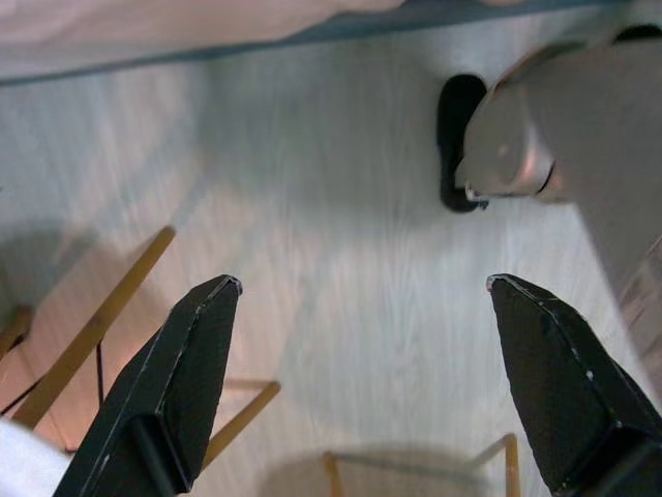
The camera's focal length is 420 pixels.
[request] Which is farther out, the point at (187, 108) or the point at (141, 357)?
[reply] The point at (187, 108).
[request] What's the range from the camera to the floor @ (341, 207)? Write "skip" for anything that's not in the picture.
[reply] 62.0 centimetres.
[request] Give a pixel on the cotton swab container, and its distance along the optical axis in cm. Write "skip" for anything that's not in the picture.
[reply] skip
